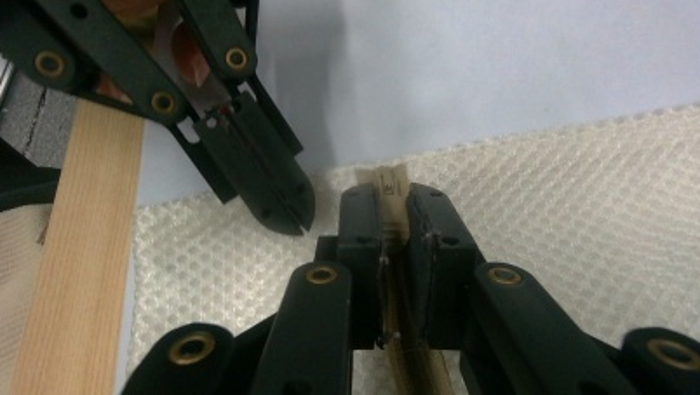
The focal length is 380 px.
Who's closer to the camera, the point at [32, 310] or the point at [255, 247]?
That's the point at [255, 247].
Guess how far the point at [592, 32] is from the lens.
I'd say 5.9 inches.
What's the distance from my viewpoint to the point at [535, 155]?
That's 4.9 inches.
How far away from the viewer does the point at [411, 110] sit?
About 5.6 inches.
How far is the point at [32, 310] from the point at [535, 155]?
The distance is about 7.4 inches.
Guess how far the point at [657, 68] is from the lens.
Its depth is about 5.5 inches.
